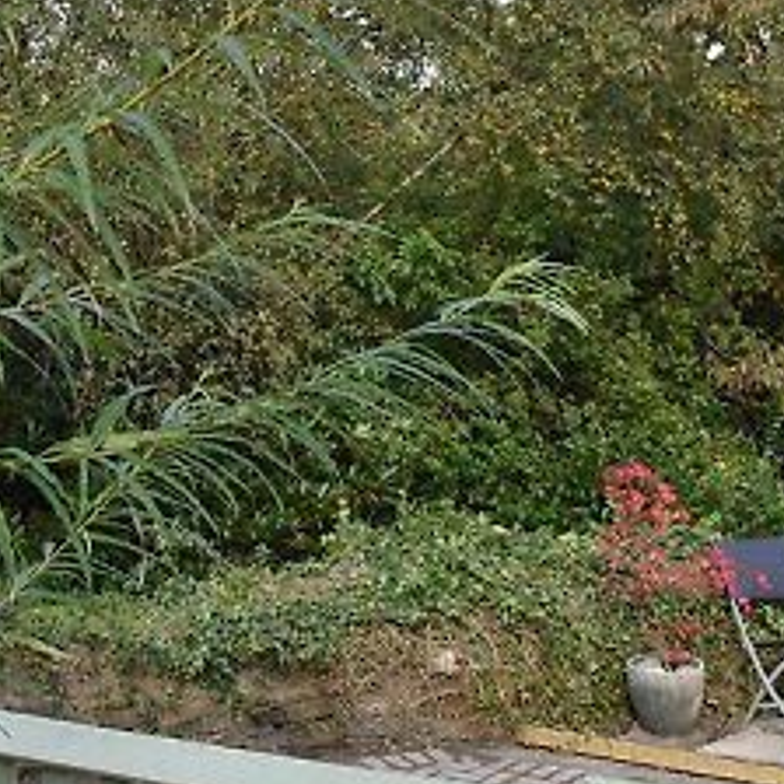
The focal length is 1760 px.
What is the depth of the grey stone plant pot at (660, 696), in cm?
644.9
